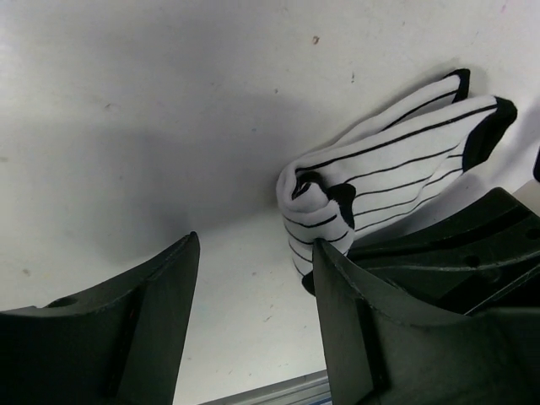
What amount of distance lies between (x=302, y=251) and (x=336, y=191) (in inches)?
1.47

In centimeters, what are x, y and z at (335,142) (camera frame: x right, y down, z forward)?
(3.1, -3.0, 15.6)

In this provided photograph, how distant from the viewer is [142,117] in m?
0.112

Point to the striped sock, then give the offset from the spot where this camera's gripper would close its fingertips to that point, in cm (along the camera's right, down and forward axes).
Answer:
[396, 160], offset (7.1, -4.0, 1.8)

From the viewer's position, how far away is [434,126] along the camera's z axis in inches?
6.26

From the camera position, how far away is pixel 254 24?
10.8cm

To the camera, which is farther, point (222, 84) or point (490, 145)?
point (490, 145)

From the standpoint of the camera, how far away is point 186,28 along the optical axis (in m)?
0.101

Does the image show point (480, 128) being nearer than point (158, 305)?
No

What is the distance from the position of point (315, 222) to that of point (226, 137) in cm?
5.7

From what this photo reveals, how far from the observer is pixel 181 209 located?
143 mm

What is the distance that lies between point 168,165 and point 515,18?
0.570ft

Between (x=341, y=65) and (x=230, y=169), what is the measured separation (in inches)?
2.42

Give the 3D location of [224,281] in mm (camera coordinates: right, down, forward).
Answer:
(-25, 43, 186)

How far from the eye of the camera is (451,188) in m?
0.228

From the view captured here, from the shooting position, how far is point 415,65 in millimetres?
147

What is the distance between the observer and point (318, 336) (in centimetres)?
28.8

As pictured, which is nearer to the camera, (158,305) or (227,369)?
(158,305)
